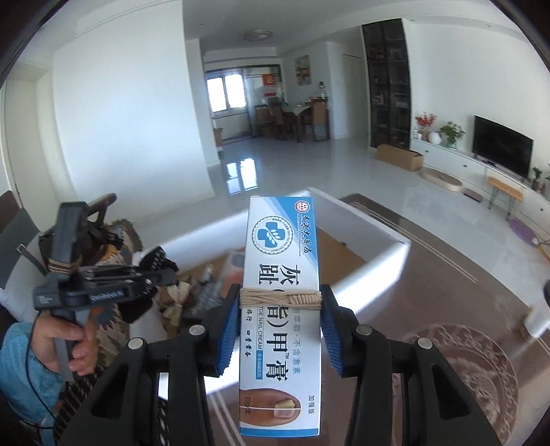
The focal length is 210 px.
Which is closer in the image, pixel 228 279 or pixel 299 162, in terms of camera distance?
pixel 228 279

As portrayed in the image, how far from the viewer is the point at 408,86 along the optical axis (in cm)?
207.2

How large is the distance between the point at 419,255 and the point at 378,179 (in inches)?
86.28

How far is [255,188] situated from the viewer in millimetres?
2510

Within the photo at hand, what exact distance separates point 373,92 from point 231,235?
3652 millimetres

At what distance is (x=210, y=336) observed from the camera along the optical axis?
78 millimetres

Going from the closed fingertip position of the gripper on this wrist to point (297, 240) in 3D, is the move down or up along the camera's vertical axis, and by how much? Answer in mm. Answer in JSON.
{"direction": "up", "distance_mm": 34}

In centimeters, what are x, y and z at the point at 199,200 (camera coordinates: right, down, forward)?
(-96.2, -44.0, 246.6)

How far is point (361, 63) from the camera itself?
129.70 inches

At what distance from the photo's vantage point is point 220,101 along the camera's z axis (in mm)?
4337

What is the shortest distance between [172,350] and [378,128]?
3.851 m

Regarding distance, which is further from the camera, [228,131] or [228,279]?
[228,131]

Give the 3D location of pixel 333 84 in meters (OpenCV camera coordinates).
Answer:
(1.152, -3.140, 3.461)

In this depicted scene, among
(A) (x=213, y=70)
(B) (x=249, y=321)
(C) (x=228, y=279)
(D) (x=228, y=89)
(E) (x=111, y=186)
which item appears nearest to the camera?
(B) (x=249, y=321)

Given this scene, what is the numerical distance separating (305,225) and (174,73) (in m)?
2.387

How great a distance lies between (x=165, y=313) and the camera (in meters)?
0.350

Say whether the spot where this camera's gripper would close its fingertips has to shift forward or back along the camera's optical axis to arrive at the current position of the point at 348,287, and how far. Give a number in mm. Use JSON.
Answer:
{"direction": "forward", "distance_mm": 154}

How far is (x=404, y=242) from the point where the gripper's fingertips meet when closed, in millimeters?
291

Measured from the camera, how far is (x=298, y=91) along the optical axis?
434.6 cm

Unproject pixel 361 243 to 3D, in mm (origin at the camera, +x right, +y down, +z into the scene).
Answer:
(174, 15, 418)

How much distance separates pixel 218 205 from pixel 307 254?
2295 mm

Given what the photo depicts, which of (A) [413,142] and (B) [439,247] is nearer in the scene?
(B) [439,247]

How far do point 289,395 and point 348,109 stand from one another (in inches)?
195.73

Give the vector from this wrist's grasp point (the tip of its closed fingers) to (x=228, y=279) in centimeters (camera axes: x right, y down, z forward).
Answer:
(-10.2, 5.4, 29.3)

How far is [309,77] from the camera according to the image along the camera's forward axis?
383.0cm

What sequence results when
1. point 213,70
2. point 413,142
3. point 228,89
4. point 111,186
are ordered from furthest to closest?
1. point 228,89
2. point 213,70
3. point 413,142
4. point 111,186

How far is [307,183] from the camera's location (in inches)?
95.58
